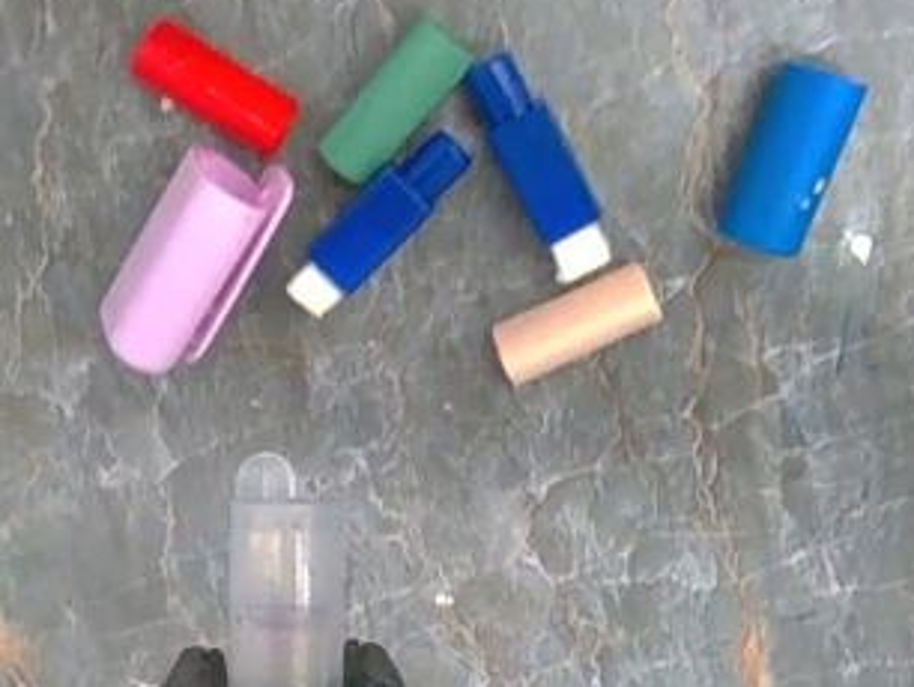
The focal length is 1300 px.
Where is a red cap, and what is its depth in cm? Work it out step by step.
Position in the image: (177, 64)
Opposite edges: (141, 42), (288, 133)
Size in the image = √((288 - 141)² + (133 - 42)²) = 173 px
Actual size ≈ 3.1 cm
Distance from the camera = focal length × actual size / size in the image = 1300 × 3.1 / 173 = 23.3 cm
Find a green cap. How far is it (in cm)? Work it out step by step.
Position in the image: (422, 70)
Opposite edges: (334, 171), (452, 36)
Size in the image = √((452 - 334)² + (171 - 36)²) = 179 px
Actual size ≈ 3.1 cm
Distance from the camera = focal length × actual size / size in the image = 1300 × 3.1 / 179 = 22.5 cm
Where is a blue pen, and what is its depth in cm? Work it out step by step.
Position in the image: (386, 213)
Opposite edges: (297, 303), (455, 144)
Size in the image = √((455 - 297)² + (303 - 144)²) = 224 px
Actual size ≈ 4.1 cm
Distance from the camera = focal length × actual size / size in the image = 1300 × 4.1 / 224 = 23.8 cm
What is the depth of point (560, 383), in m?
0.254
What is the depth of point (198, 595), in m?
0.286
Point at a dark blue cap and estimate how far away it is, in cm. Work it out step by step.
Position in the image: (810, 109)
Opposite edges: (752, 250), (826, 70)
Size in the image = √((826 - 752)² + (250 - 70)²) = 195 px
Actual size ≈ 3.1 cm
Distance from the camera = focal length × actual size / size in the image = 1300 × 3.1 / 195 = 20.7 cm
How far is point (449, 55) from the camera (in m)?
0.224
